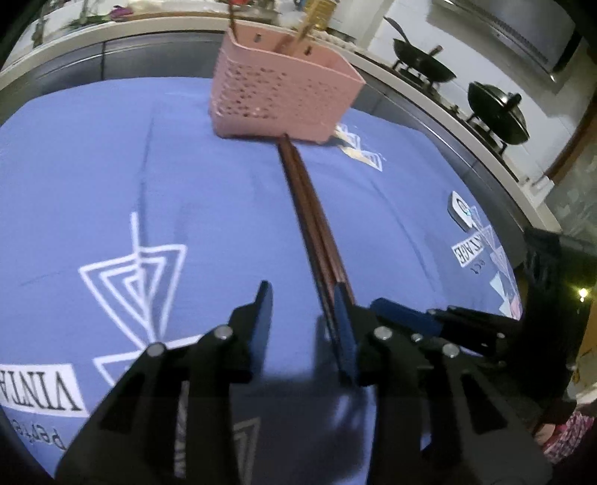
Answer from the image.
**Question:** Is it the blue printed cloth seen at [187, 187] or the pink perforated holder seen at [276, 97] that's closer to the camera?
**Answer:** blue printed cloth

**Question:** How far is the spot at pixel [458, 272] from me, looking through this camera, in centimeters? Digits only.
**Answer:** 26.9

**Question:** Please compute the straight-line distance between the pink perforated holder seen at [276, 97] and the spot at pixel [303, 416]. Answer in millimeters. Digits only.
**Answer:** 278

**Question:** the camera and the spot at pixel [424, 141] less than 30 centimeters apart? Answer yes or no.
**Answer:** no

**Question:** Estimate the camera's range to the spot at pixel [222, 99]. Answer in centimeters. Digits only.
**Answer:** 18.9

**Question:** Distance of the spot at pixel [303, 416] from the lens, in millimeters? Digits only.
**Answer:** 116

